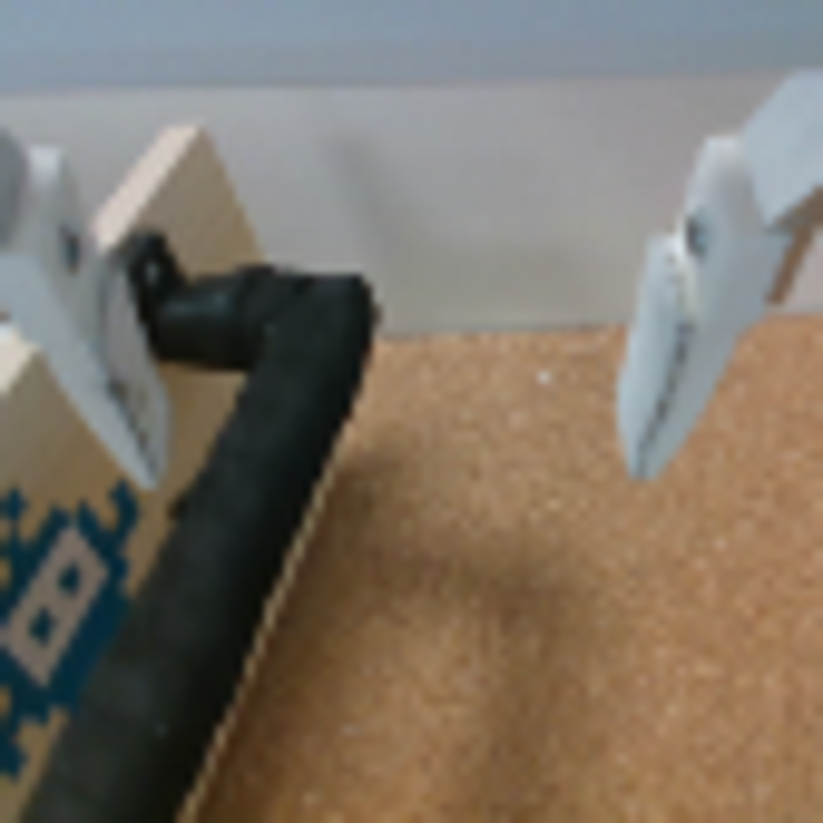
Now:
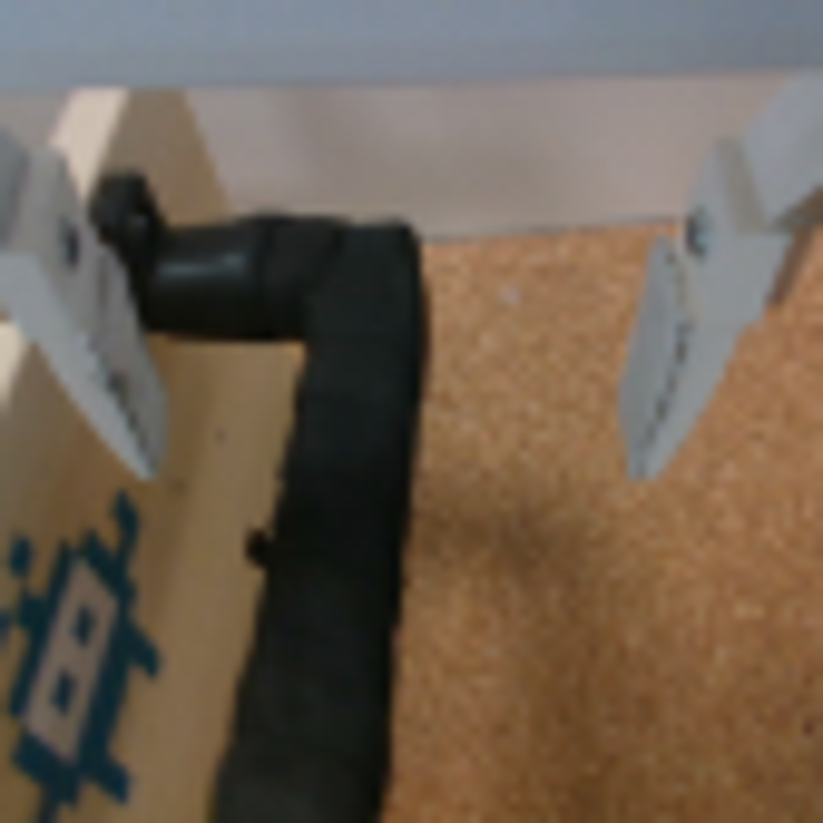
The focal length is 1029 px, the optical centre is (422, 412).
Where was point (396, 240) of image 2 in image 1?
[348, 287]
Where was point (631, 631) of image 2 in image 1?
[595, 679]
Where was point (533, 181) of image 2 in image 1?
[577, 279]
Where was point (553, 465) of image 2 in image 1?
[555, 527]
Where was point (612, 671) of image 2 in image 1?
[570, 712]
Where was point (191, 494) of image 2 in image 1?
hidden
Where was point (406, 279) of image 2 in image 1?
[350, 317]
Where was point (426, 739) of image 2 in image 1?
[392, 755]
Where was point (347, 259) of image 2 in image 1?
[310, 302]
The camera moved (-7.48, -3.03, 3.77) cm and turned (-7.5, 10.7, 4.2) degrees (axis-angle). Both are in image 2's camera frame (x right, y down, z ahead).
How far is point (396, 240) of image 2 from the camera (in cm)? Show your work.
In image 1: (348, 287)
Lens distortion: small
Without the rotation = (348, 287) rotated by (7.5, -10.7, -4.2) degrees = (131, 154)
Disparity in x = 131 - 396 = -265 px
Pixels from centre = 131 - 422 = -291 px
Depth = (focal length × move right - pixels from centre × move ahead) / disparity = (1029 × (-7.48) - (-291) × 3.77) / (-265) = (-7696.92 - (-1097.07)) / (-265) = -6599.85 / (-265) = 24.9 cm
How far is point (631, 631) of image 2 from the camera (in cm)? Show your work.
In image 1: (595, 679)
Lens distortion: small
Without the rotation = (595, 679) rotated by (7.5, -10.7, -4.2) degrees = (413, 530)
Disparity in x = 413 - 631 = -218 px
Pixels from centre = 413 - 422 = -9 px
Depth = (focal length × move right - pixels from centre × move ahead) / disparity = (1029 × (-7.48) - (-9) × 3.77) / (-218) = (-7696.92 - (-33.93)) / (-218) = -7662.99 / (-218) = 35.2 cm
